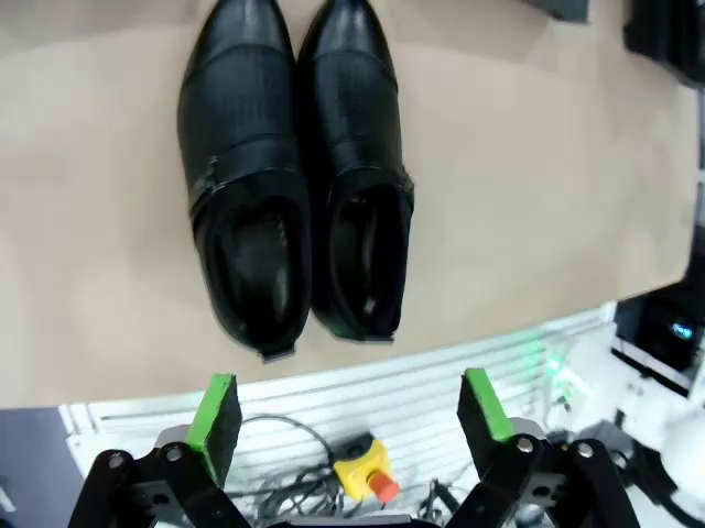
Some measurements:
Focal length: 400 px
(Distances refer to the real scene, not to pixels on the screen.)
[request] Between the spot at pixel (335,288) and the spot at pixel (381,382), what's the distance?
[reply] Approximately 35.9 cm
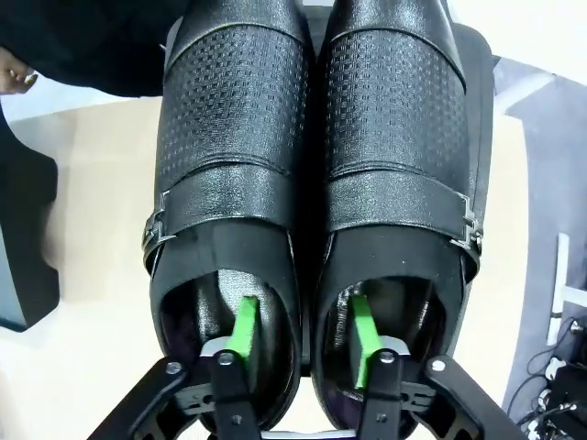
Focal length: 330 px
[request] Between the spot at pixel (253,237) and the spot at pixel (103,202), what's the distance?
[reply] Approximately 26.6 cm
